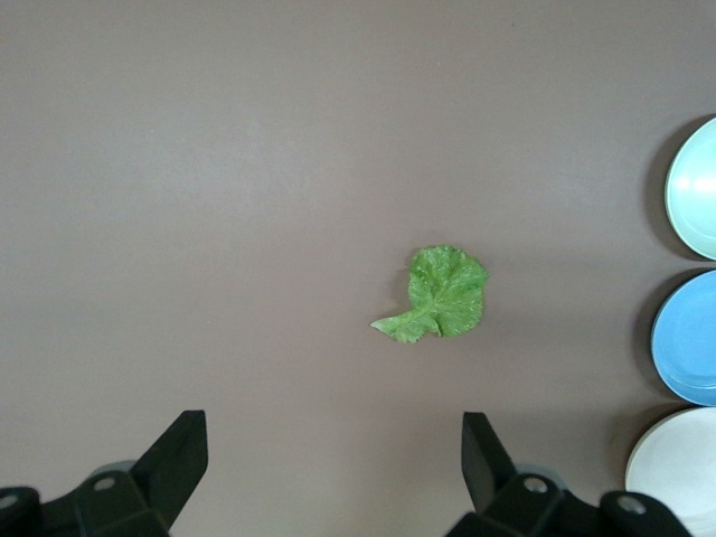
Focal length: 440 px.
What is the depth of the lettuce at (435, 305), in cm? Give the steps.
True size ≈ 14.4 cm
Edge pixels: (413, 342), (467, 254)
Apparent size = √((467 − 413)² + (342 − 254)²) = 103 px
Distance = focal length × true size / apparent size = 440 × 14.4 / 103 = 61.5 cm
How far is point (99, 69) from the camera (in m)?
0.570
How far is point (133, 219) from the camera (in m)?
0.599
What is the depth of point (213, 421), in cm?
64.4
